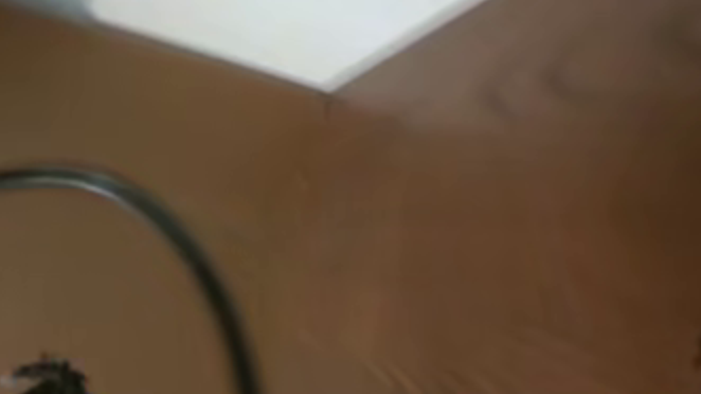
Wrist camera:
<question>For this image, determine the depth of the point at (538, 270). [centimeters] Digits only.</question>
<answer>43.1</answer>
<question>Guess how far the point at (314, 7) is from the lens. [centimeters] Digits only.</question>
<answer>73.5</answer>
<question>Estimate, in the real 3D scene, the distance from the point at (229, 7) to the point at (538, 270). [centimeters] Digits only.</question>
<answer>52.7</answer>
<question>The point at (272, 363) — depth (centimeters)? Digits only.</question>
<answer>96.5</answer>
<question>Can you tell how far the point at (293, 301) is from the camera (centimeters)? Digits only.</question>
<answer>93.8</answer>
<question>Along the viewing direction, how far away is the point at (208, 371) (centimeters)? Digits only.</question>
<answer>98.2</answer>
